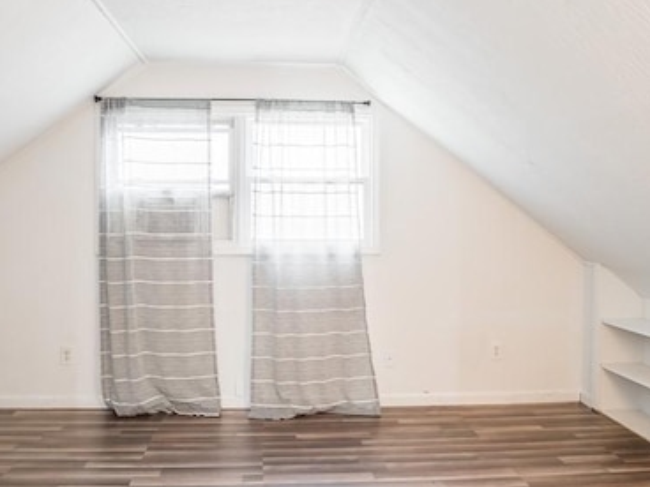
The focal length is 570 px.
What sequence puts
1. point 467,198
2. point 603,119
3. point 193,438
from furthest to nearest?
point 467,198 → point 193,438 → point 603,119

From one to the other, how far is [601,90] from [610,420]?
2.58 meters

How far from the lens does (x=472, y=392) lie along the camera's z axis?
13.4ft

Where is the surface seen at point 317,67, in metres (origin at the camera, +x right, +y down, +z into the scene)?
(-0.06, -1.22, 3.88)

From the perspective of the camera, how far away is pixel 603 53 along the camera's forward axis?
1.86 meters

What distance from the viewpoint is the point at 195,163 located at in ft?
12.3

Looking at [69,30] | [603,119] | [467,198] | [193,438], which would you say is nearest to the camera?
[603,119]

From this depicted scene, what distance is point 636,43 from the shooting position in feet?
5.65

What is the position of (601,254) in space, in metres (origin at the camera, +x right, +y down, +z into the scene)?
(1.78, 0.07, 3.77)

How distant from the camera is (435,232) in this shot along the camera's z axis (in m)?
4.05

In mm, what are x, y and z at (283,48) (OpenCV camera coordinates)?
(-261, -1205, 3439)

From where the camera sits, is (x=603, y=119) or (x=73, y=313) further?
(x=73, y=313)

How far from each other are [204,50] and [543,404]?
3324 mm

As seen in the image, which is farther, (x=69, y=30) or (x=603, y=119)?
(x=69, y=30)

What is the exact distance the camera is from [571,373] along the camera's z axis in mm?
4174

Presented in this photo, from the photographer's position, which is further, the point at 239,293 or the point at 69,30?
the point at 239,293

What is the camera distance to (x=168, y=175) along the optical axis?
3738 mm

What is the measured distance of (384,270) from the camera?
4002mm

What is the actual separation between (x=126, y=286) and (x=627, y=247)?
10.2 feet

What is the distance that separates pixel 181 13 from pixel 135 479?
237cm

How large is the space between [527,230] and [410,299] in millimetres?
967

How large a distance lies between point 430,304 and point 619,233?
130 cm

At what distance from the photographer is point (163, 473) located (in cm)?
292
